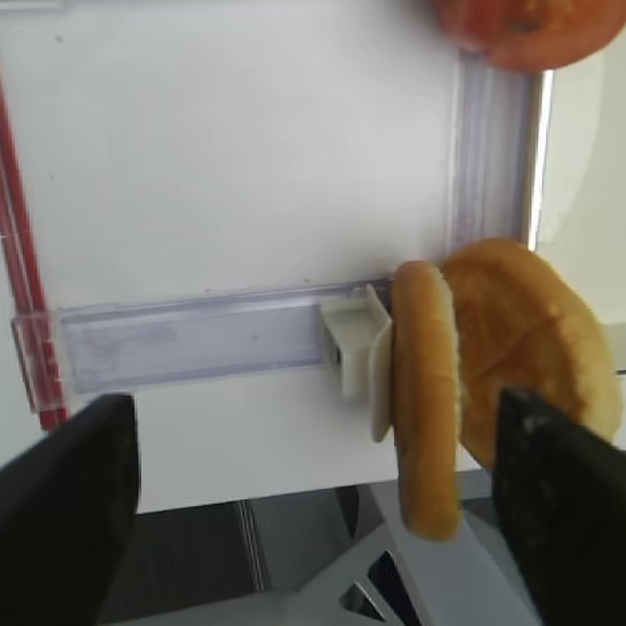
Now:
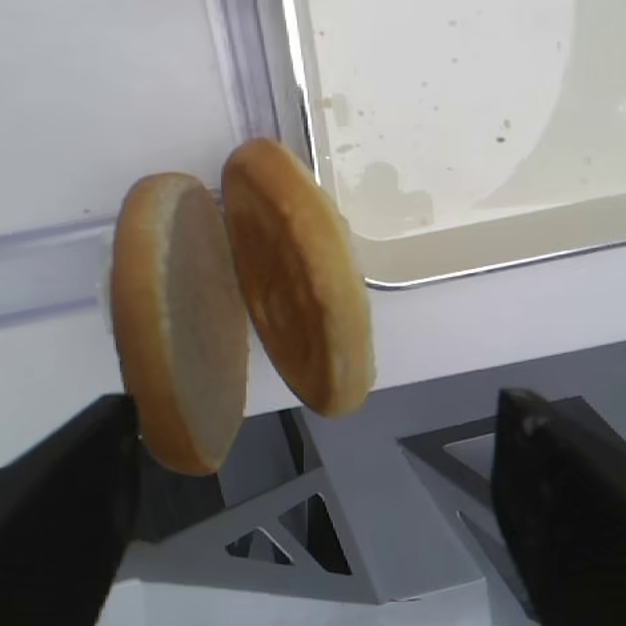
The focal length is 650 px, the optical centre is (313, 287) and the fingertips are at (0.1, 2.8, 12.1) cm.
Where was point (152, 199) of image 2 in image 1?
[435, 290]
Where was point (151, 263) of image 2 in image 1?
[449, 352]
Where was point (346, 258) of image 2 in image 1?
[610, 363]
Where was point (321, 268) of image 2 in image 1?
[588, 368]
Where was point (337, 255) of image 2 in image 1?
[603, 359]
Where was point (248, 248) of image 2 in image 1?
[471, 334]
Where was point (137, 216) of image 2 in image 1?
[427, 305]
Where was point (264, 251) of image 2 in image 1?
[500, 340]
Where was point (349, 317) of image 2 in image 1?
[607, 413]
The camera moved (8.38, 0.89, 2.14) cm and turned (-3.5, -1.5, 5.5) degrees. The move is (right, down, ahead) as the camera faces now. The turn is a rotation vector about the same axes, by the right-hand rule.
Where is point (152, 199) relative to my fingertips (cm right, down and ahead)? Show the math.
In image 1: (435, 290)
Lens distortion: small
With the camera's turn undone = (435, 290) rotated by (3.5, 1.5, -5.5) degrees = (451, 238)
Parallax in x = 451 - 152 = 299 px
Pixels from centre = 451 - 313 = 138 px
Depth = (focal length * move right - pixels from centre * move ahead) / parallax = (650 * 8.38 - 138 * 2.14) / 299 = (5447 - 295.32) / 299 = 5151.68 / 299 = 17.2 cm
Right of the camera = (x - centre x) * depth / focal length = (152 - 313) * 17.2 / 650 = -4.3 cm
Down from the camera = (y - centre y) * depth / focal length = (199 - 287) * 17.2 / 650 = -2.3 cm
Offset = (right, down, depth) - fingertips = (-4.3, -2.3, 17.2) - (0.1, 2.8, 12.1) = (-4.4, -5.1, 5.1) cm
Would the fingertips close on that exact spot? no
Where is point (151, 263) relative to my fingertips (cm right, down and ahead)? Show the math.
In image 1: (449, 352)
Lens distortion: small
With the camera's turn undone = (449, 352) rotated by (3.5, 1.5, -5.5) degrees = (470, 298)
Parallax in x = 470 - 151 = 319 px
Pixels from centre = 470 - 313 = 157 px
Depth = (focal length * move right - pixels from centre * move ahead) / parallax = (650 * 8.38 - 157 * 2.14) / 319 = (5447 - 335.98) / 319 = 5111.02 / 319 = 16.0 cm
Right of the camera = (x - centre x) * depth / focal length = (151 - 313) * 16.0 / 650 = -4.0 cm
Down from the camera = (y - centre y) * depth / focal length = (263 - 287) * 16.0 / 650 = -0.6 cm
Offset = (right, down, depth) - fingertips = (-4.0, -0.6, 16.0) - (0.1, 2.8, 12.1) = (-4.1, -3.4, 3.9) cm
Would the fingertips close on that exact spot? no
